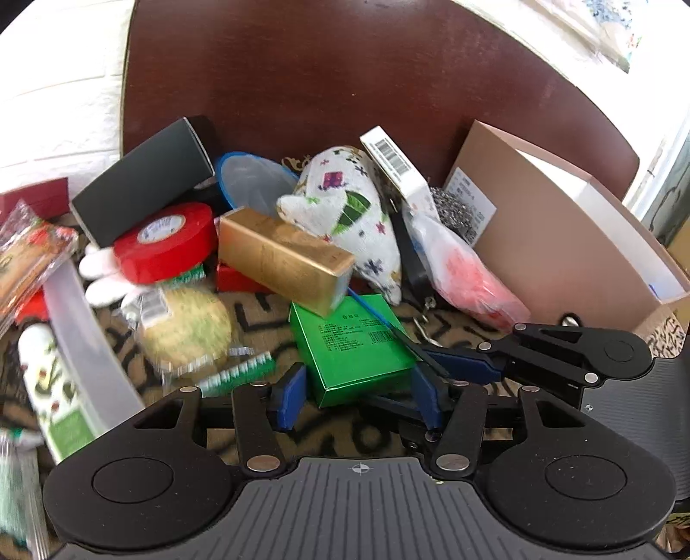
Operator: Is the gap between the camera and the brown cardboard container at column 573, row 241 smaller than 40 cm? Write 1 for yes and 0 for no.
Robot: 1
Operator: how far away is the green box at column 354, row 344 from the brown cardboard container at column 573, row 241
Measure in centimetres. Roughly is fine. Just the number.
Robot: 19
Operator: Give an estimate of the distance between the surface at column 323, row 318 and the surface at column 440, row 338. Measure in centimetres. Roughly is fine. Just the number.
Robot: 10
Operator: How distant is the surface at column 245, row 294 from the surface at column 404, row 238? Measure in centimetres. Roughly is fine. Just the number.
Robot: 12
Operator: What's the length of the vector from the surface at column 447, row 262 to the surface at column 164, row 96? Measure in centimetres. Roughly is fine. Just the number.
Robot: 27
